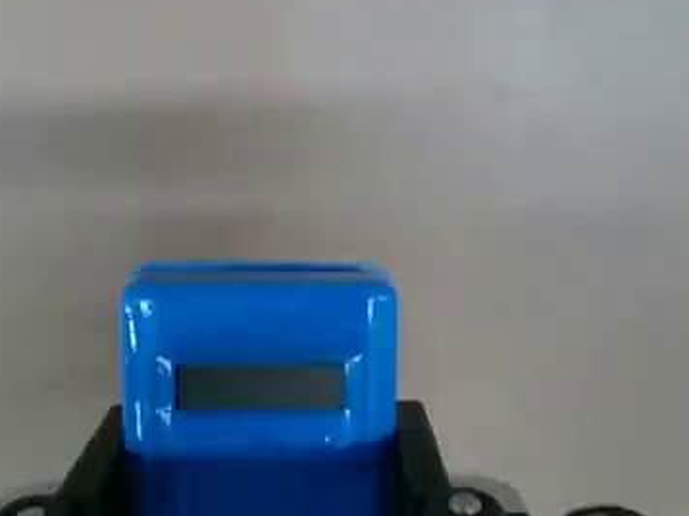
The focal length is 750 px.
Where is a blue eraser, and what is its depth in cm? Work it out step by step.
Location: (256, 386)
Endpoints: (126, 443), (393, 443)
Size in the image = 393 - 126 = 267 px
Physical size: about 4.8 cm
Distance from the camera = focal length * physical size / size in the image = 750 * 4.8 / 267 = 13.5 cm
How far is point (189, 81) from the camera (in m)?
0.285
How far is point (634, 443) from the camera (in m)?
0.290
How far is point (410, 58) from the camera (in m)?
0.281
